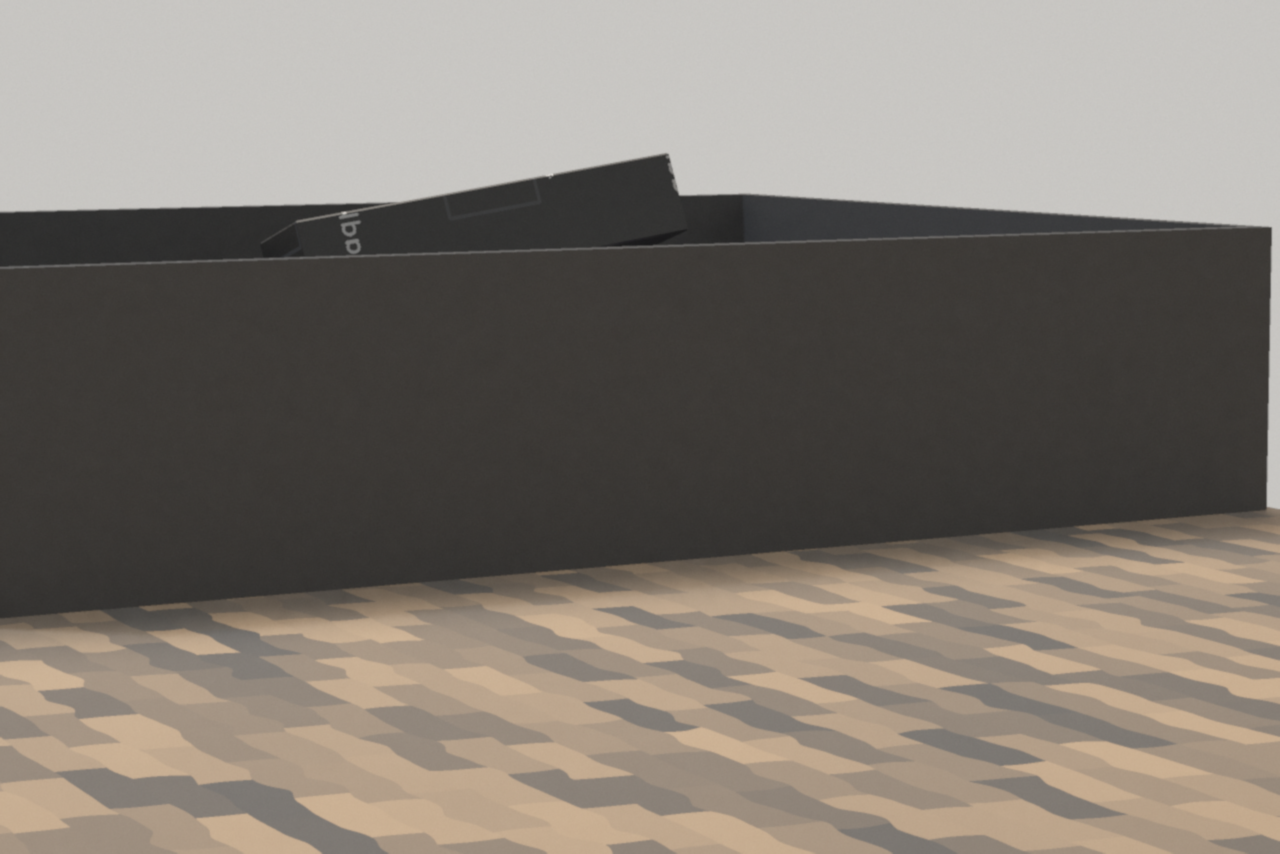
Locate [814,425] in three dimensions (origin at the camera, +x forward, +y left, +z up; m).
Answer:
(1.435, -0.068, 0.001)

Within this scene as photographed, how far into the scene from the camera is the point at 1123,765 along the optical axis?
39.72 inches

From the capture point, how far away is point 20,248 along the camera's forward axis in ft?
5.486

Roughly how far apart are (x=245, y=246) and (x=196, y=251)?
25 mm

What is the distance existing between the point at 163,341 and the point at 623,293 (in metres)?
0.189

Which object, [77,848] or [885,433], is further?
[885,433]

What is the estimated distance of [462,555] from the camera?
135.7 centimetres

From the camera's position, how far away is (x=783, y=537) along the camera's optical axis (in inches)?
56.39

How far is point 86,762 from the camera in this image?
39.81 inches

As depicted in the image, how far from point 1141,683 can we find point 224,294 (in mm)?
363

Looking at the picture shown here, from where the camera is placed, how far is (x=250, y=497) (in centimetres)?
131.0

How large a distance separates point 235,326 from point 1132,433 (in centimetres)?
41.1

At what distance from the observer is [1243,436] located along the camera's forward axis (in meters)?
1.552

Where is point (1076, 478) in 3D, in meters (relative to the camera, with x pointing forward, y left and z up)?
(1.506, -0.178, -0.021)

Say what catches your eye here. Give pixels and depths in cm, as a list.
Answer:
- box (506, 216): 164.2 cm

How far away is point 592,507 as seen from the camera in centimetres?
138.5

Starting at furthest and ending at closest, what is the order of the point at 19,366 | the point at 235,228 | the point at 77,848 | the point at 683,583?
the point at 235,228 → the point at 683,583 → the point at 19,366 → the point at 77,848

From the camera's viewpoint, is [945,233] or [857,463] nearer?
[857,463]
